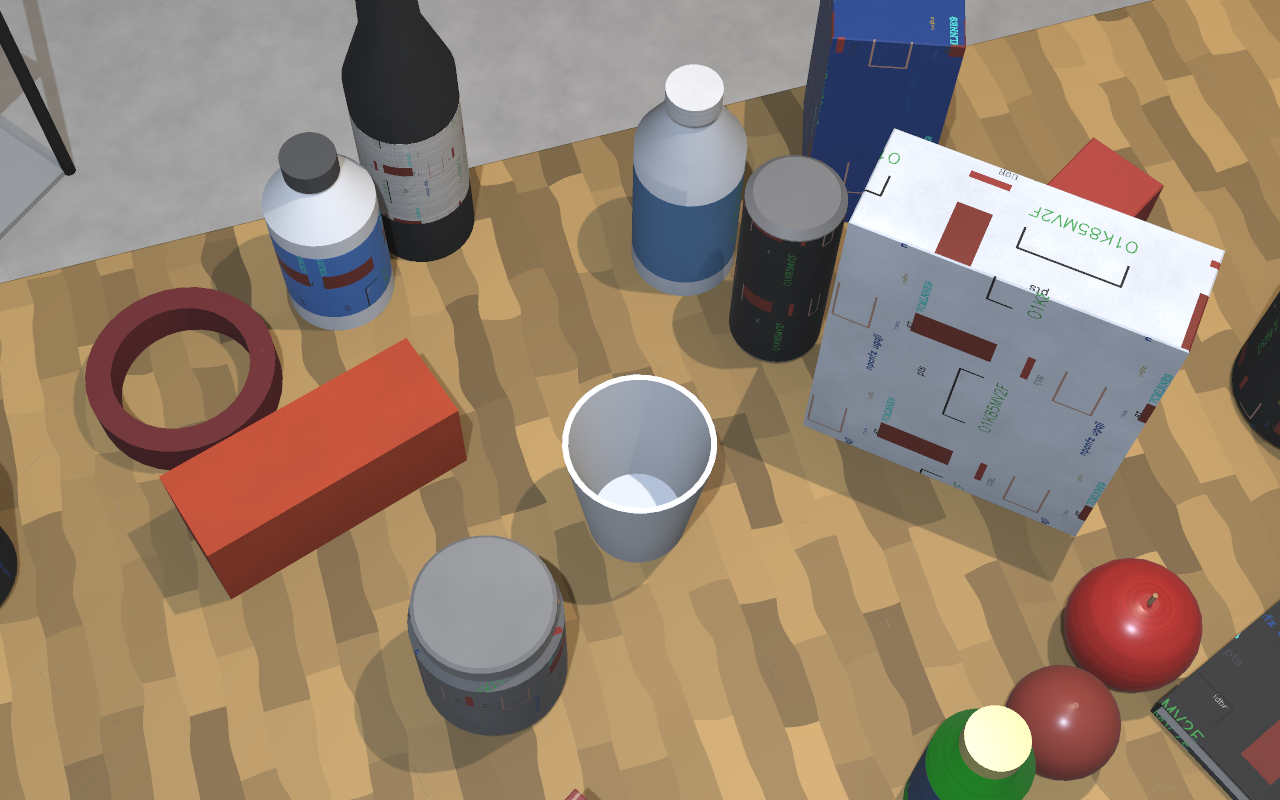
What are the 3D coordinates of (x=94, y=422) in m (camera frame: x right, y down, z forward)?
(-0.304, 0.013, 0.937)

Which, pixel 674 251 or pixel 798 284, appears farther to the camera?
pixel 674 251

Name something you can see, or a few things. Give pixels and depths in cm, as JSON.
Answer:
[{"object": "bottle", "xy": [687, 185], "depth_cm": 88.5}, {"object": "cup", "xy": [638, 463], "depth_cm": 91.5}]

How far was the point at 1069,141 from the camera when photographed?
1.04 metres

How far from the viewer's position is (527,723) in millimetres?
849

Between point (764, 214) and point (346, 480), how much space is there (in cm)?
25.3

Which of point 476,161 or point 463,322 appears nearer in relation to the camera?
point 463,322

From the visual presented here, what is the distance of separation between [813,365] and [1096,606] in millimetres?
217

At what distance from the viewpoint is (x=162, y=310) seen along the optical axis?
944mm

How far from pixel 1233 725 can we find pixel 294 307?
56.0 cm

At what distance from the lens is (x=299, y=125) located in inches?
84.27

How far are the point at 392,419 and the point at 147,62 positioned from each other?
58.10 inches

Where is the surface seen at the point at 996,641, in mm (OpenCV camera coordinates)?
(188, 127, 886)

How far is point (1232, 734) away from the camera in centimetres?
84.8

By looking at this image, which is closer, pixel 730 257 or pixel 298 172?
pixel 298 172

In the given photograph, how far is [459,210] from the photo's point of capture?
0.96m

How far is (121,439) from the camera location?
2.972ft

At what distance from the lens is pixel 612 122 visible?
84.67 inches
